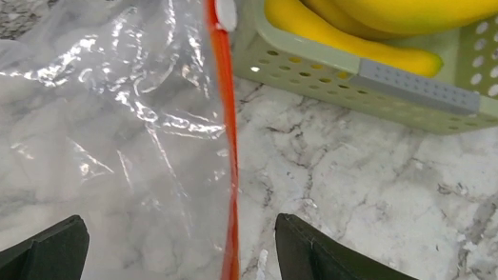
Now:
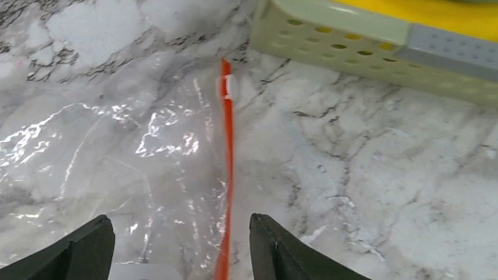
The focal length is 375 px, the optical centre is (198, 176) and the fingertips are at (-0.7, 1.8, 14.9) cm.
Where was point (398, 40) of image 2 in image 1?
[352, 69]
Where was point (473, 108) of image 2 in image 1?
[404, 128]
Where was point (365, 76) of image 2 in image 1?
[322, 100]
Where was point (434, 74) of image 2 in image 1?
[376, 100]
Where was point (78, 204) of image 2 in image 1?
[79, 204]
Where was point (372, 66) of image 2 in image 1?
[329, 91]
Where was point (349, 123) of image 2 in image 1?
[311, 138]
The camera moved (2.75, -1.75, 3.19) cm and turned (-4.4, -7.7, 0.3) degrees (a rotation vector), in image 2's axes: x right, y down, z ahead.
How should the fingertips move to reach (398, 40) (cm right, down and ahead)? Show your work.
Same point in image 1: (352, 69)
Lens distortion: small
With the camera's turn undone = (352, 69) rotated by (4.4, 7.7, -0.3) degrees = (419, 27)
Parallax in x = 419 − 398 = 21 px
Pixels from centre = 419 − 198 = 221 px
Depth = (focal length × move right − pixels from centre × move ahead) / parallax = (375 × 2.75 − 221 × 3.19) / 21 = (1031.25 − 704.99) / 21 = 326.26 / 21 = 15.5 cm
Right of the camera ≈ 8.4 cm
Down from the camera ≈ -5.7 cm
From the fingertips = (right, down, depth) − fingertips = (8.4, -5.7, 15.5) − (-0.7, 1.8, 14.9) = (9.1, -7.5, 0.6) cm
If I closed now, would that point be between the fingertips? no
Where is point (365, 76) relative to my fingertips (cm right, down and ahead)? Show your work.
Same point in image 1: (322, 100)
Lens distortion: small
With the camera's turn undone = (322, 100) rotated by (4.4, 7.7, -0.3) degrees = (384, 63)
Parallax in x = 384 − 365 = 19 px
Pixels from centre = 384 − 198 = 186 px
Depth = (focal length × move right − pixels from centre × move ahead) / parallax = (375 × 2.75 − 186 × 3.19) / 19 = (1031.25 − 593.34) / 19 = 437.91 / 19 = 23.0 cm
Right of the camera = (x − centre x) × depth / focal length = (365 − 198) × 23.0 / 375 = 10.2 cm
Down from the camera = (y − centre y) × depth / focal length = (76 − 176) × 23.0 / 375 = -6.1 cm
From the fingertips = (right, down, depth) − fingertips = (10.2, -6.1, 23.0) − (-0.7, 1.8, 14.9) = (10.9, -7.9, 8.1) cm
If I closed now, would that point be between the fingertips? no
